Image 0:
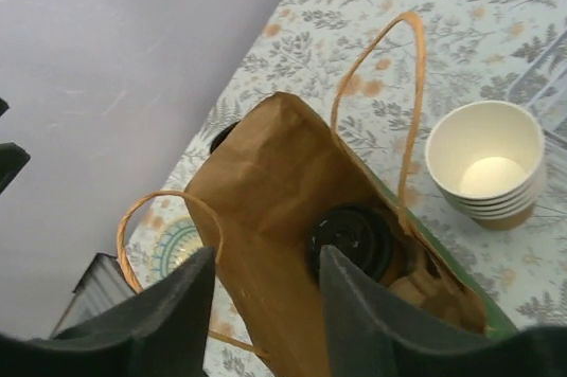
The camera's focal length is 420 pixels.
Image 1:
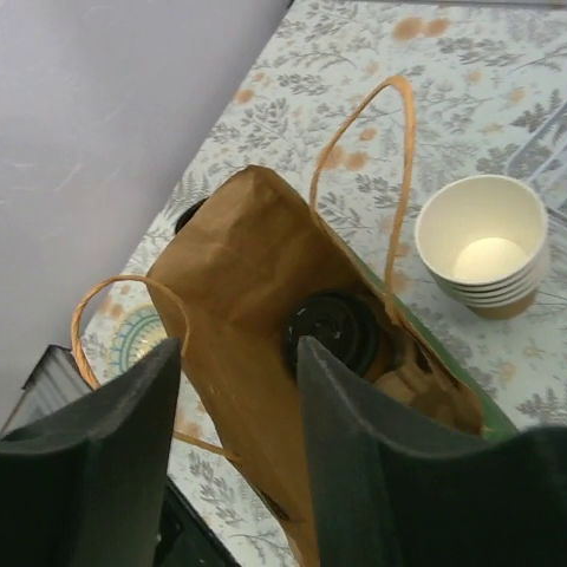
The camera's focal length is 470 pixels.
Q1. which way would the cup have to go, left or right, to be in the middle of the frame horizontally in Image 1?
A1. left

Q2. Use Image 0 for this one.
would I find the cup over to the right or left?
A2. right

